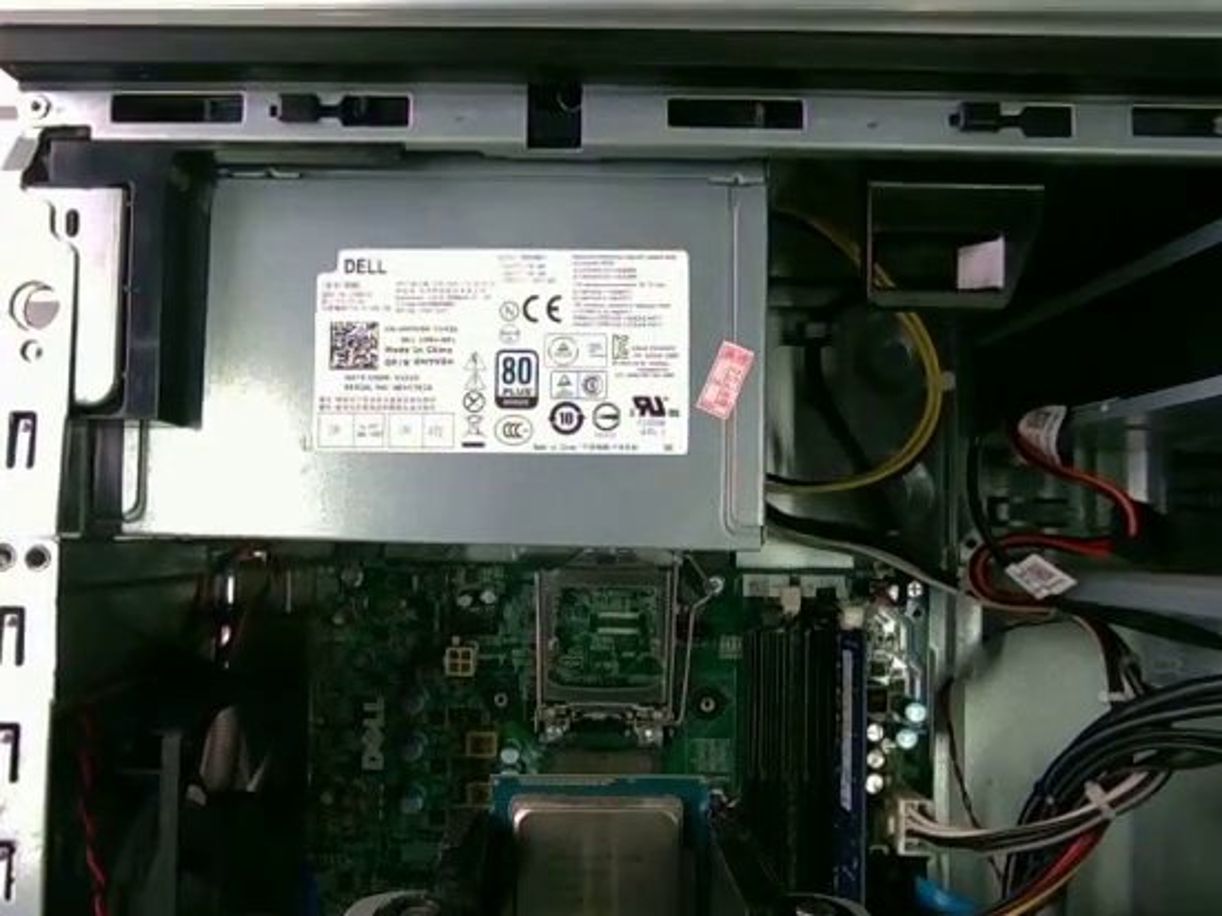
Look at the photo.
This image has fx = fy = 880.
Input: Do you know how wide the power supply is in mm? Roughly is fine.
Output: 106 mm
Input: Please check if the open socket's width goes beyond 100 mm.
Output: no
Input: Which is closest to the camera between the cpu and the open socket?
Output: the cpu
